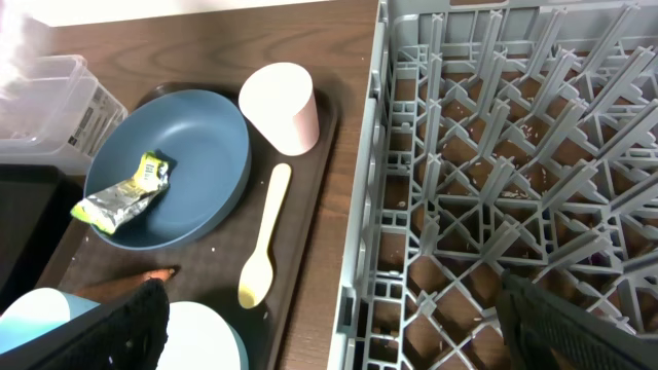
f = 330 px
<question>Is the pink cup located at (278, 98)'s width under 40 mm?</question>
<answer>no</answer>
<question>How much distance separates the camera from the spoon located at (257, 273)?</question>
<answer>about 335 mm</answer>
